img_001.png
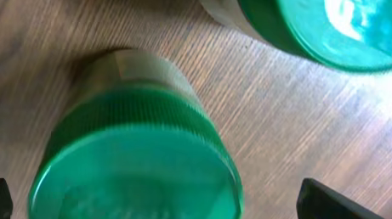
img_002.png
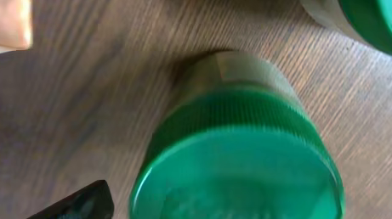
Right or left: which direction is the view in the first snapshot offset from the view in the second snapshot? right
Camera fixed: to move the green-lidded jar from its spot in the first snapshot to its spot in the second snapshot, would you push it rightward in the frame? yes
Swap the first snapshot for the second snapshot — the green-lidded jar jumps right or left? right
